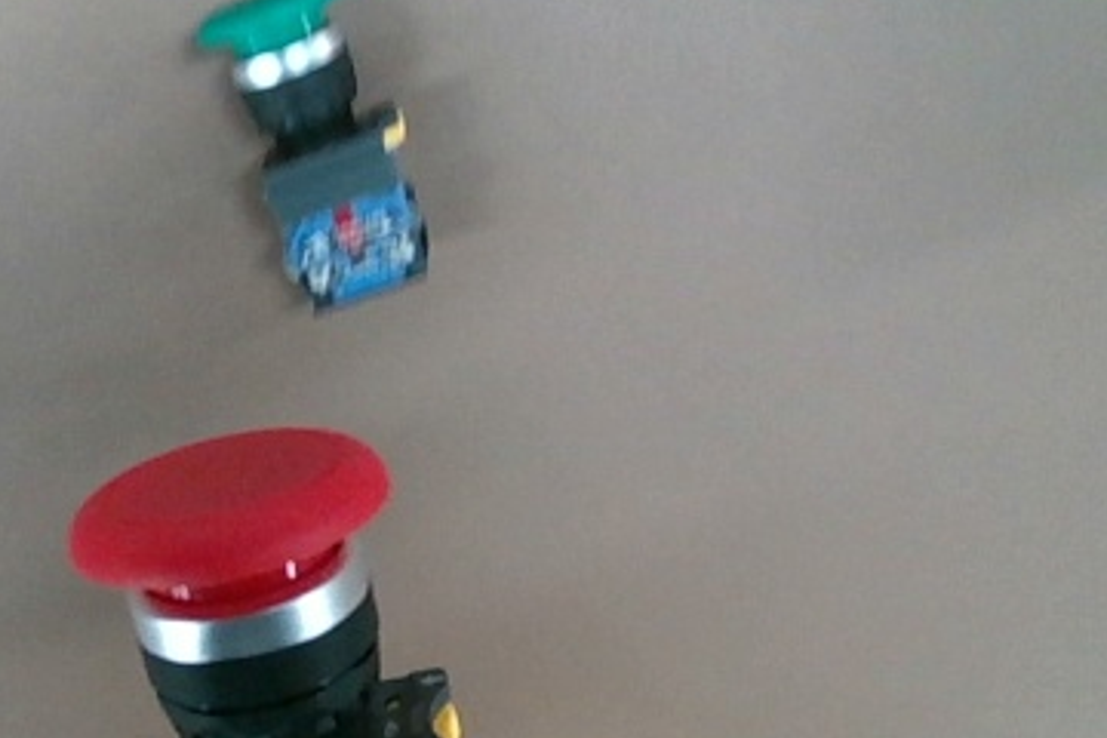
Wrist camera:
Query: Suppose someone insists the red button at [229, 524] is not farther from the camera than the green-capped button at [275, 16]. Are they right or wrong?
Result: right
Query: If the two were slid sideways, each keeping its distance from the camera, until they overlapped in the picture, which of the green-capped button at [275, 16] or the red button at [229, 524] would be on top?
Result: the red button
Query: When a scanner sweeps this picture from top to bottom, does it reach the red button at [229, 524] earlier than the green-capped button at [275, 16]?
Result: no
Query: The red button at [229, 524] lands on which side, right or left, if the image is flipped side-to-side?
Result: right
